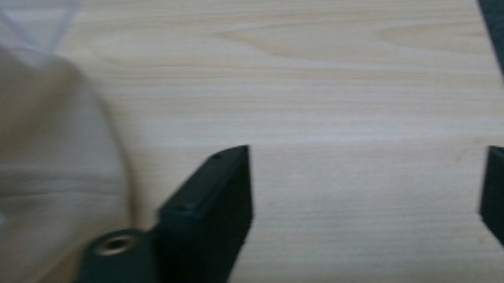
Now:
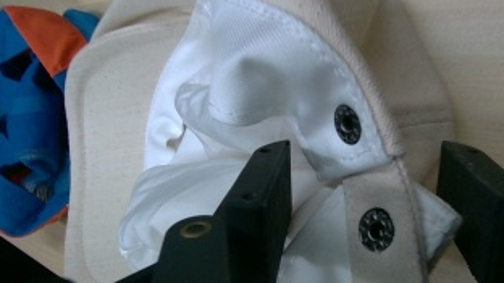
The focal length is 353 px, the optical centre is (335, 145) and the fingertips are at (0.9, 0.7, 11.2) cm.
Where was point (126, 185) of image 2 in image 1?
out of view
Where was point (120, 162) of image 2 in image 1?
out of view
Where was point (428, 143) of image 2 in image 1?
[78, 210]
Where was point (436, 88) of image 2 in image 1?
[114, 165]
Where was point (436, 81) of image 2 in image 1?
[118, 161]
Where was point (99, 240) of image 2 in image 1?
out of view
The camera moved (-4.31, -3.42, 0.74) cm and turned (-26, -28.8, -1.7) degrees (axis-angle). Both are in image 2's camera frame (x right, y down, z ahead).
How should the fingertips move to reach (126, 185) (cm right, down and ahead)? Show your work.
In image 1: out of view, so can't triangulate
Depth by eye ≈ 22.6 cm
Right of the camera = (x - centre x) * depth / focal length = (126 - 335) * 22.6 / 353 = -13.4 cm
Down from the camera = (y - centre y) * depth / focal length = (185 - 145) * 22.6 / 353 = 2.6 cm
From the fingertips = (right, down, depth) - fingertips = (-13.4, 2.6, 22.6) - (0.9, 0.7, 11.2) = (-14.3, 1.9, 11.4) cm
Would the fingertips close on that exact spot? no
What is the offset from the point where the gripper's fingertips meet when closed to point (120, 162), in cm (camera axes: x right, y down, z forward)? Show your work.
In image 1: out of view, so can't triangulate
Depth by eye ≈ 22.6 cm
Right of the camera = (x - centre x) * depth / focal length = (120 - 335) * 22.6 / 353 = -13.8 cm
Down from the camera = (y - centre y) * depth / focal length = (162 - 145) * 22.6 / 353 = 1.1 cm
From the fingertips = (right, down, depth) - fingertips = (-13.8, 1.1, 22.6) - (0.9, 0.7, 11.2) = (-14.7, 0.4, 11.4) cm
Would the fingertips close on that exact spot? no
